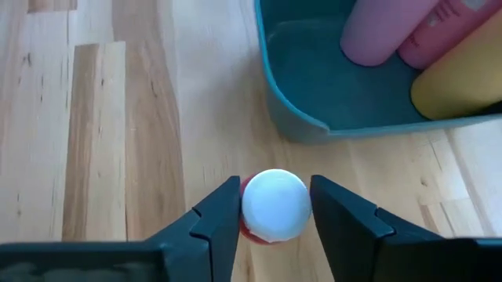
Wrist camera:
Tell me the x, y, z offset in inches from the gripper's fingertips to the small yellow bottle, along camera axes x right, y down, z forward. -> 5.2, -2.2, 2.7
